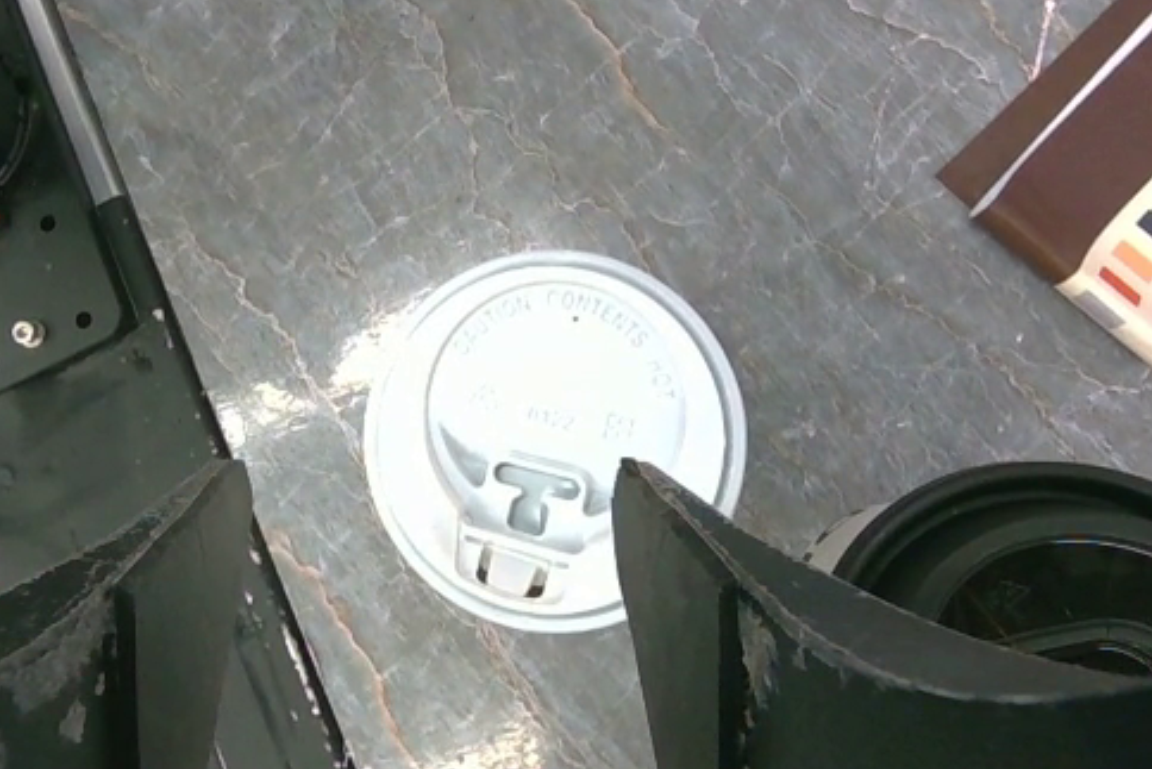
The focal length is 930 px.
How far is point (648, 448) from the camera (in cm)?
20.4
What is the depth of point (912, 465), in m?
0.292
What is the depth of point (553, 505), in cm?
20.8
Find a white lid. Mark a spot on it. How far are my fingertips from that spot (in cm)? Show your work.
Where the fingertips would meet: at (431, 484), depth ≈ 14.9 cm
White lid: at (551, 365), depth ≈ 20.9 cm
Ahead = object depth − fingertip depth = 20.9 − 14.9 = 6.0 cm
Right of the fingertips ≈ 2.6 cm
Down from the fingertips ≈ -1.8 cm
Distance = √(ahead² + right² + down²) = √(6.0² + 2.6² + (-1.8)²) = 6.8 cm
